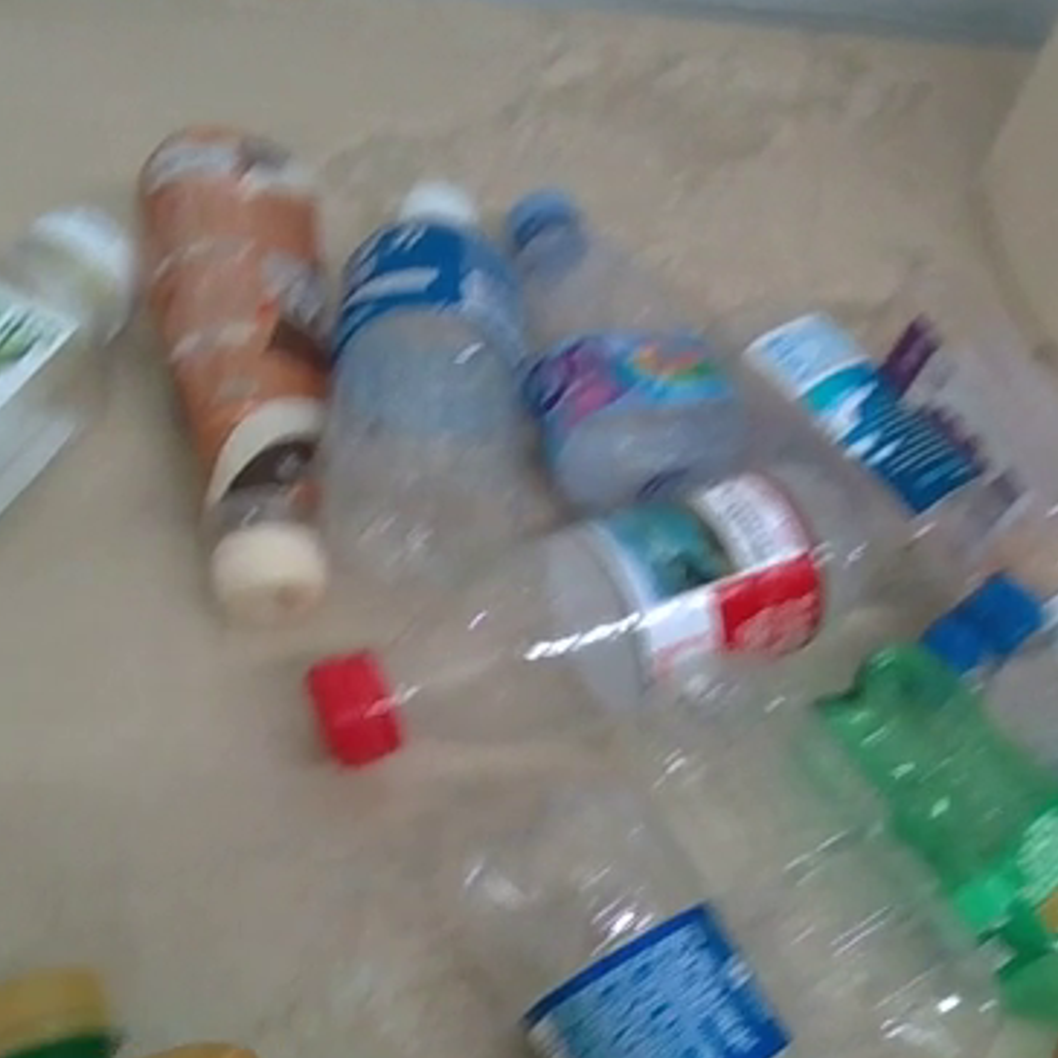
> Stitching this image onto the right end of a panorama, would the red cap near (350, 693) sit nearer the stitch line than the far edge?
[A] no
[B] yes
[B] yes
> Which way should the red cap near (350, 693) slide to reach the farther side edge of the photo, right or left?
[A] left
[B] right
[B] right
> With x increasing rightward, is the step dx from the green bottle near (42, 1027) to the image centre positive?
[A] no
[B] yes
[B] yes
